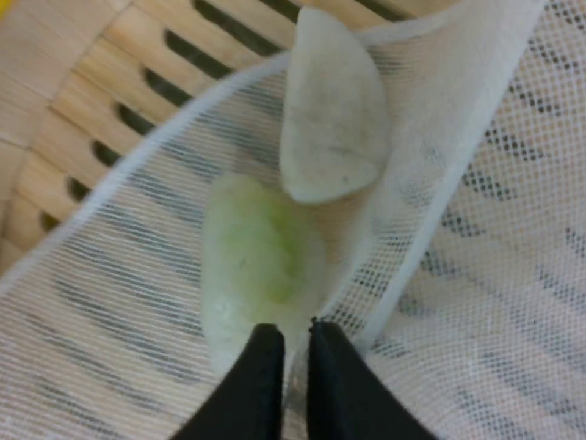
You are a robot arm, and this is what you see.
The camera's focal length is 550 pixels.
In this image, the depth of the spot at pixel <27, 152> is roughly 16 centimetres.
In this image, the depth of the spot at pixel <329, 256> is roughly 16 centimetres.
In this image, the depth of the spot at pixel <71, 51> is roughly 16 centimetres.
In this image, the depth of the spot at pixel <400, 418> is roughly 8 centimetres.
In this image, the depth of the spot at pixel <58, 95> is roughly 16 centimetres.
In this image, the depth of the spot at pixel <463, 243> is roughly 16 centimetres.
